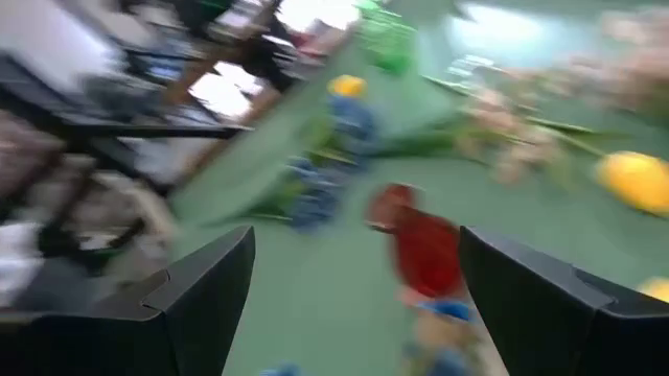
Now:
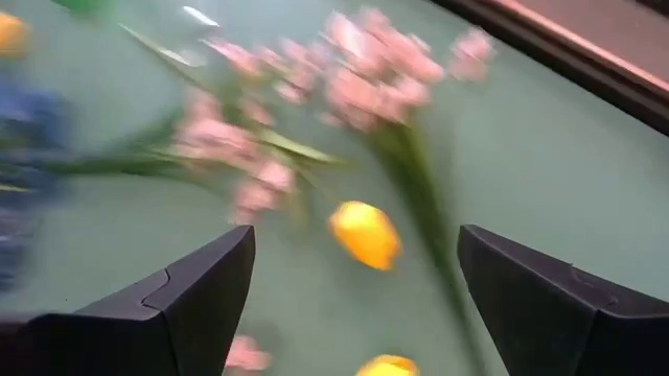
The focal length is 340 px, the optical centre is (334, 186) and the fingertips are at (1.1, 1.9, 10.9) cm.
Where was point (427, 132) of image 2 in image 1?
out of view
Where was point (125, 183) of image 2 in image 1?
[407, 159]
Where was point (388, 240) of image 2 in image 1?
out of view
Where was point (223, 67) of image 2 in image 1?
[494, 84]
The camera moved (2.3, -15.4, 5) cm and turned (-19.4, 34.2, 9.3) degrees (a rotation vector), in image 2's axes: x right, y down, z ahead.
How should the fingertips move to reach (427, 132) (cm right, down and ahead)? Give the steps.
Match in image 1: out of view, so can't triangulate
Depth ≈ 27.2 cm
Right of the camera = (x - centre x) × depth / focal length = (427 - 334) × 27.2 / 340 = 7.4 cm
Down from the camera = (y - centre y) × depth / focal length = (132 - 186) × 27.2 / 340 = -4.3 cm
From the fingertips = (right, down, depth) - fingertips = (7.4, -4.3, 27.2) - (1.1, 1.9, 10.9) = (6.3, -6.2, 16.3) cm
Between the fingers? no
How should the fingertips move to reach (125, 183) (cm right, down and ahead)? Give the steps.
Match in image 1: (407, 159)
Lens distortion: small
Without the rotation = (407, 159) rotated by (19.4, -34.2, -9.3) degrees = (174, 31)
Shift in y = 31 - 183 = -152 px
Pixels from centre = 31 - 186 = -155 px
Depth = (focal length × move down - pixels from centre × move ahead) / shift = (340 × (-15.4) - (-155) × 5) / (-152) = (-5236 - (-775)) / (-152) = -4461 / (-152) = 29.3 cm
Right of the camera = (x - centre x) × depth / focal length = (125 - 334) × 29.3 / 340 = -18.0 cm
Down from the camera = (y - centre y) × depth / focal length = (183 - 186) × 29.3 / 340 = -0.3 cm
From the fingertips = (right, down, depth) - fingertips = (-18.0, -0.3, 29.3) - (1.1, 1.9, 10.9) = (-19.1, -2.2, 18.4) cm
Between the fingers? no
